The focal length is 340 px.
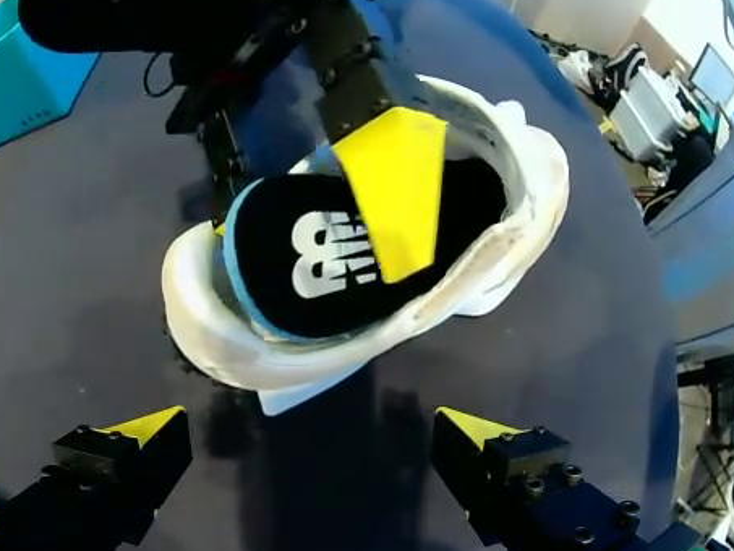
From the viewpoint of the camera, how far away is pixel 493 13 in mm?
416

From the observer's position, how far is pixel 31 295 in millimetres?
179

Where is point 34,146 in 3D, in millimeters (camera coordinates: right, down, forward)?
(-361, -153, 225)

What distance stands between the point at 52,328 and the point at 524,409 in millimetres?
354

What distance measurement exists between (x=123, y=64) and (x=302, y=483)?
473 millimetres

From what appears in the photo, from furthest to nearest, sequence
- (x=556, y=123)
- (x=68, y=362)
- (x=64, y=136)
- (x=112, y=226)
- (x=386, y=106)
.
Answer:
(x=556, y=123), (x=64, y=136), (x=112, y=226), (x=68, y=362), (x=386, y=106)

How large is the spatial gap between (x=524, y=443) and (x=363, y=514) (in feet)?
0.510

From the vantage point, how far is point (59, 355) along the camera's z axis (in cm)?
17.0

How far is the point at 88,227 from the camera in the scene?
0.679ft

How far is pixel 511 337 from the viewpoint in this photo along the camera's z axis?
0.747ft

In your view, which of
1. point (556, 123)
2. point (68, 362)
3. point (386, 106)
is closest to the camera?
point (386, 106)

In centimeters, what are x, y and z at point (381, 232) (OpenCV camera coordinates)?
(0.4, -1.1, 8.8)

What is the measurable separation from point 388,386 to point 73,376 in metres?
0.221

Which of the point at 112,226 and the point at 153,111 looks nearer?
the point at 112,226

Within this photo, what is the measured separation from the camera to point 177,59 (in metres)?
0.102

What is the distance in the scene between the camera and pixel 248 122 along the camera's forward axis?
120 millimetres

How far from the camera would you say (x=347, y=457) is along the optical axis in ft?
0.610

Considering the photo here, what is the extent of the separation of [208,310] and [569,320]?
10.11 inches

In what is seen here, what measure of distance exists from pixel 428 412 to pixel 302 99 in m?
0.273

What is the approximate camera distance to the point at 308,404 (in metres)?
0.193

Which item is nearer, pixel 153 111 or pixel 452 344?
pixel 452 344

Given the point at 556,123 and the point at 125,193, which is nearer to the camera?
the point at 125,193

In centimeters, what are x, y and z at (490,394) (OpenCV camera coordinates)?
(8.5, 7.9, 21.2)
